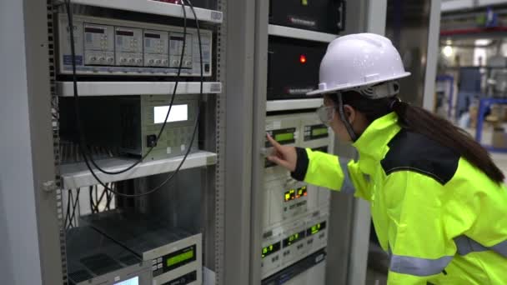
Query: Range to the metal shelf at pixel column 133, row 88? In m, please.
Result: 1.53 m.
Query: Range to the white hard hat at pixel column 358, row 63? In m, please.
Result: 1.66 m.
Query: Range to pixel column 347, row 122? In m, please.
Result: 1.69 m.
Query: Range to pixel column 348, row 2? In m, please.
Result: 2.21 m.
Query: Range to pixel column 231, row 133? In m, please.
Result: 1.83 m.
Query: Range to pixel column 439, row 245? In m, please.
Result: 1.49 m.
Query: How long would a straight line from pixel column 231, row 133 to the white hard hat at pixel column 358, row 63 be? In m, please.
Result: 0.46 m.
